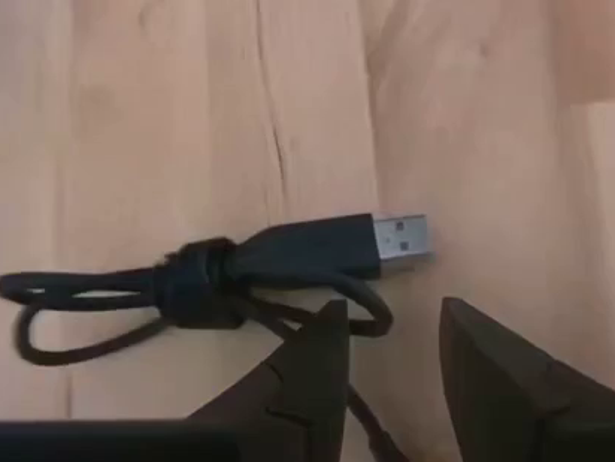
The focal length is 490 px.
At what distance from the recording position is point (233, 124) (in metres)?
0.14

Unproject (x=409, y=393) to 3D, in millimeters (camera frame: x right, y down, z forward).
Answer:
(25, 39, 115)

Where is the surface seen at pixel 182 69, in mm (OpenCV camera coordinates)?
(-36, -48, 147)

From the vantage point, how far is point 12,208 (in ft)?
0.53

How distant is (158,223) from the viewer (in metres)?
0.14

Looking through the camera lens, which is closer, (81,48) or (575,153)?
(575,153)

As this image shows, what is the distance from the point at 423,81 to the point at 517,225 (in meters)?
0.04

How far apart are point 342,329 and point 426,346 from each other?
0.127ft

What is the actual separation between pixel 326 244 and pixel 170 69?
77mm

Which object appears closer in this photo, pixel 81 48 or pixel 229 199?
pixel 229 199

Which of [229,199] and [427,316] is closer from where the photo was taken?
[427,316]

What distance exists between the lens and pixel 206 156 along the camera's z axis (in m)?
0.14

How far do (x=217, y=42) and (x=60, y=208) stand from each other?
6.9cm

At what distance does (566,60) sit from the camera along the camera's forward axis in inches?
4.48

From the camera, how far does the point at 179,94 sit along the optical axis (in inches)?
5.77

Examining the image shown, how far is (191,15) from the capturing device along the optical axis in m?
0.15

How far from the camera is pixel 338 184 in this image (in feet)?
0.42
